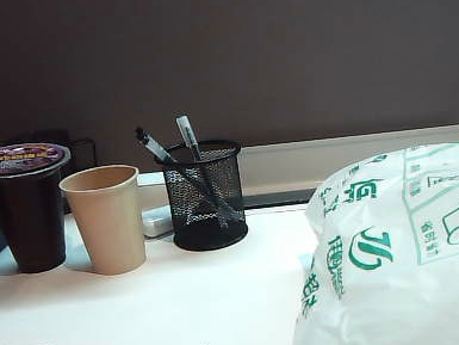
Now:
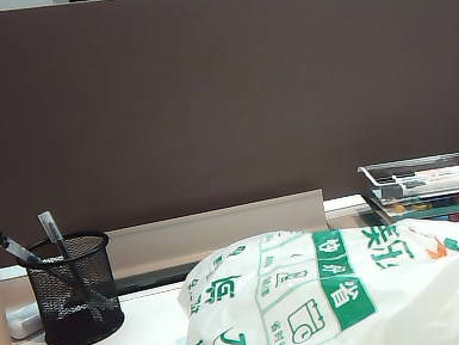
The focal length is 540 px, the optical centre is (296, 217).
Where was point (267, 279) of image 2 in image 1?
[416, 182]
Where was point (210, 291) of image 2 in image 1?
[348, 193]
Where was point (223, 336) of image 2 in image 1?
[364, 233]
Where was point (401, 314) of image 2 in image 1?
out of view
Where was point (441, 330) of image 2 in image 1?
out of view
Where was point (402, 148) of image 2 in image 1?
out of view
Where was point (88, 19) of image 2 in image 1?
out of view
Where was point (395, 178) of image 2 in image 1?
out of view
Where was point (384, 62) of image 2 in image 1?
out of view
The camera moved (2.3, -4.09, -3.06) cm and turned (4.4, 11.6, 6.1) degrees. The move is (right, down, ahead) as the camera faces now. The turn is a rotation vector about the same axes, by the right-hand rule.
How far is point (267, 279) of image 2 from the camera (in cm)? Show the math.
Match in image 1: (416, 182)
Lens distortion: small
Without the rotation = (416, 182) rotated by (-4.4, -11.6, -6.1) degrees = (303, 217)
Disparity in y = 217 - 279 = -62 px
Pixels from centre = 217 - 217 = 0 px
Depth = (focal length * move down - pixels from centre * move ahead) / disparity = (540 * (-4.09) - 0 * (-3.06)) / (-62) = (-2208.6 - 0) / (-62) = -2208.6 / (-62) = 35.6 cm
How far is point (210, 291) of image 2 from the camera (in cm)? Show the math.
Match in image 1: (348, 193)
Lens distortion: small
Without the rotation = (348, 193) rotated by (-4.4, -11.6, -6.1) degrees = (238, 235)
Disparity in y = 235 - 291 = -56 px
Pixels from centre = 235 - 217 = 18 px
Depth = (focal length * move down - pixels from centre * move ahead) / disparity = (540 * (-4.09) - 18 * (-3.06)) / (-56) = (-2208.6 - (-55.08)) / (-56) = -2153.52 / (-56) = 38.5 cm
